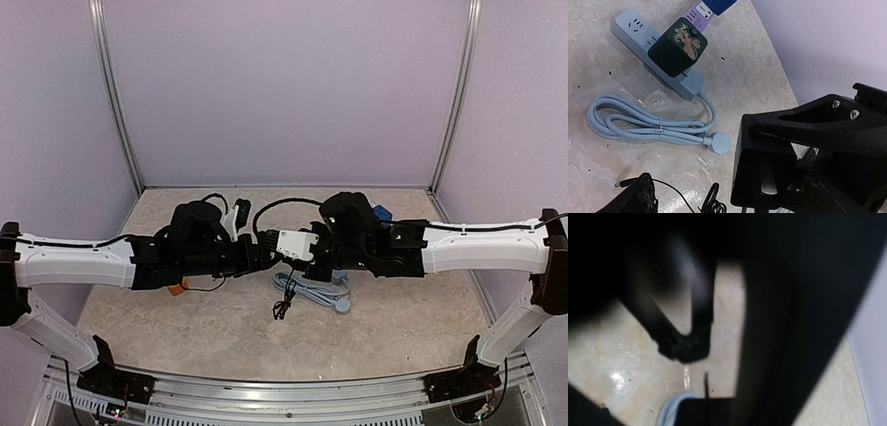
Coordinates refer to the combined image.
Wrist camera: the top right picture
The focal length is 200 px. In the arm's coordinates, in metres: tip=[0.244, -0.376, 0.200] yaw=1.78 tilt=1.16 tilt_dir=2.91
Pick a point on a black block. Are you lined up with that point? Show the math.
Black block: pixel (769, 166)
Where the gripper would land if lowered vertically: (728, 183)
Error right in the picture ≈ 0.003 m
Error up in the picture ≈ 0.006 m
Picture right, in the arm's axes = (cos(yaw), sin(yaw)) = (cos(1.78), sin(1.78)) = (-0.208, 0.978)
Picture up, in the arm's axes = (-sin(yaw), cos(yaw)) = (-0.978, -0.208)
Move = error right · picture right + error up · picture up = 0.003 · (-0.208, 0.978) + 0.006 · (-0.978, -0.208) = (-0.006, 0.002) m
Goal = tip + move = (0.244, -0.376) + (-0.006, 0.002) = (0.238, -0.374) m
Length of the move = √((-0.006)² + 0.002²) = 0.006 m
Lined up (within 0.02 m)? 0.006 < 0.02, so yes
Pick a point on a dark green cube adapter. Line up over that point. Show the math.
Dark green cube adapter: pixel (677, 47)
Where the gripper would land if lowered vertically: (728, 183)
Error right in the picture ≈ 0.016 m (as if seen from straight overhead; perspective puts the point's pixel left of the landing spot)
Error up in the picture ≈ 0.159 m
Picture right, in the arm's axes = (cos(yaw), sin(yaw)) = (cos(1.78), sin(1.78)) = (-0.208, 0.978)
Picture up, in the arm's axes = (-sin(yaw), cos(yaw)) = (-0.978, -0.208)
Move = error right · picture right + error up · picture up = 0.016 · (-0.208, 0.978) + 0.159 · (-0.978, -0.208) = (-0.159, -0.017) m
Goal = tip + move = (0.244, -0.376) + (-0.159, -0.017) = (0.085, -0.393) m
Length of the move = √((-0.159)² + (-0.017)²) = 0.160 m
Already lined up (within 0.02 m)? 0.160 ≥ 0.02, so no
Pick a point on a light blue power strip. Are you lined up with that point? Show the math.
Light blue power strip: pixel (634, 36)
Where the gripper would land if lowered vertically: (728, 183)
Error right in the picture ≈ -0.031 m
Error up in the picture ≈ 0.193 m
Picture right, in the arm's axes = (cos(yaw), sin(yaw)) = (cos(1.78), sin(1.78)) = (-0.208, 0.978)
Picture up, in the arm's axes = (-sin(yaw), cos(yaw)) = (-0.978, -0.208)
Move = error right · picture right + error up · picture up = -0.031 · (-0.208, 0.978) + 0.193 · (-0.978, -0.208) = (-0.182, -0.070) m
Goal = tip + move = (0.244, -0.376) + (-0.182, -0.070) = (0.062, -0.446) m
Length of the move = √((-0.182)² + (-0.070)²) = 0.195 m
Lined up (within 0.02 m)? 0.195 ≥ 0.02, so no
